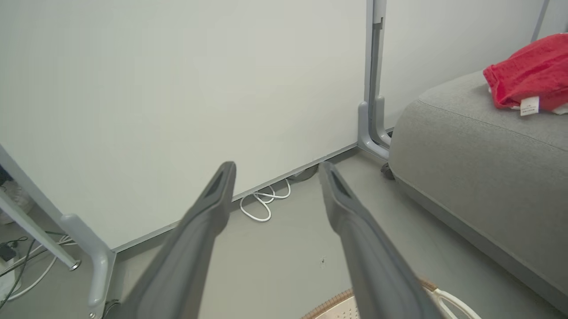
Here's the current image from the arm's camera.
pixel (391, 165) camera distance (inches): 25.4
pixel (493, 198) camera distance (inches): 15.4
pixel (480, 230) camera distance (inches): 17.1
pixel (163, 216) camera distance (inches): 25.7
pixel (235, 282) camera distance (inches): 22.2
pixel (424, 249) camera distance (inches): 21.7
